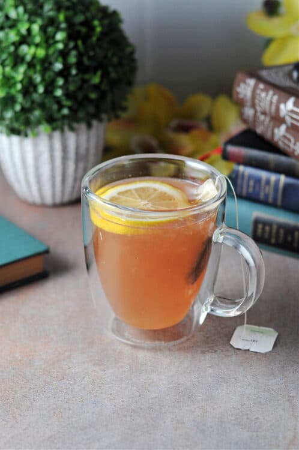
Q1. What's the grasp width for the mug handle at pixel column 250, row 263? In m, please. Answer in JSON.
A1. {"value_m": 0.031}

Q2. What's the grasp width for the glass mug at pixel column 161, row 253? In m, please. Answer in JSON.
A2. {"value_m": 0.097}

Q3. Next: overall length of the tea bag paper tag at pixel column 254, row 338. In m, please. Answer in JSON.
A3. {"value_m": 0.027}

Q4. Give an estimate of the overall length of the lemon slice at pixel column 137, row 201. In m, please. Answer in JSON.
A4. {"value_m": 0.059}

